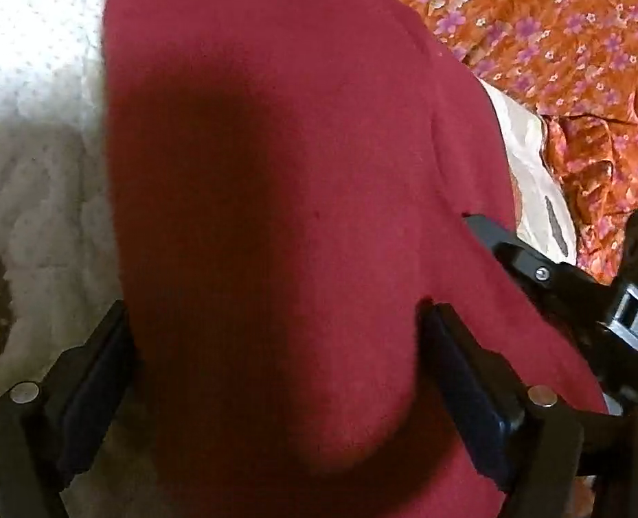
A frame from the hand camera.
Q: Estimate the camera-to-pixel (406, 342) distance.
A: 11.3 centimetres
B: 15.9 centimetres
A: A
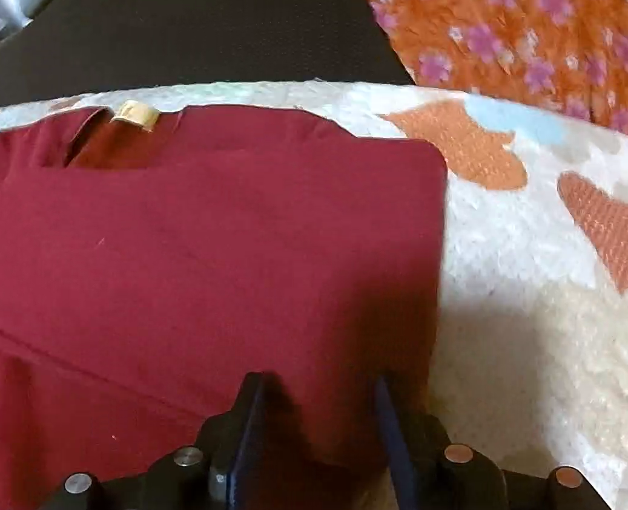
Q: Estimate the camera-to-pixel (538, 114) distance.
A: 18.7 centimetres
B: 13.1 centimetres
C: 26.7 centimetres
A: C
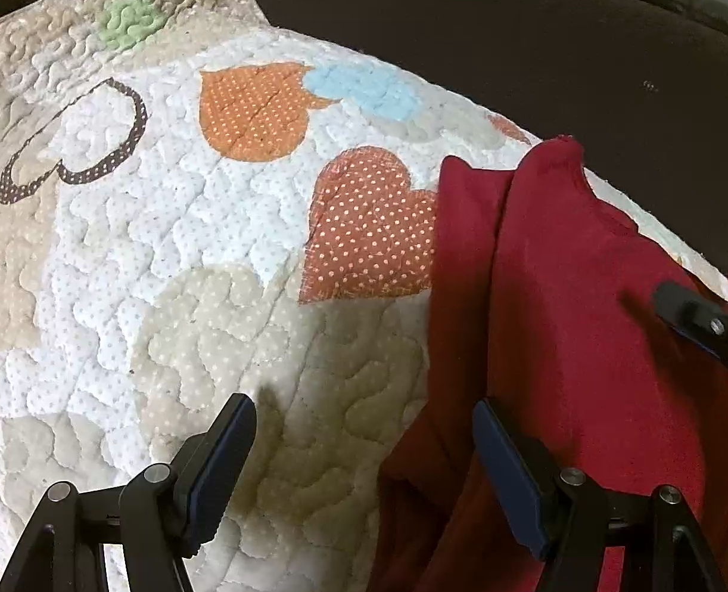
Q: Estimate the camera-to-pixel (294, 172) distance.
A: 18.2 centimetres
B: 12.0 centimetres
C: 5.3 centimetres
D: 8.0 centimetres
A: A
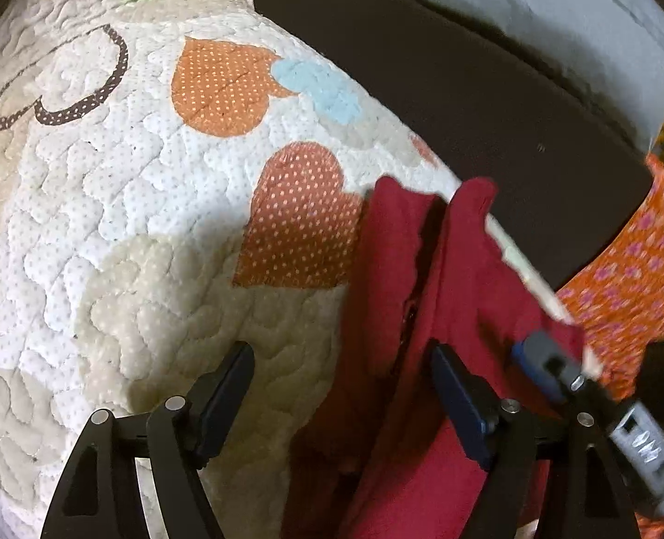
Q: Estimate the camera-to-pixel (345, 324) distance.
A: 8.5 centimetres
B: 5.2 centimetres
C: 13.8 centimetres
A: C
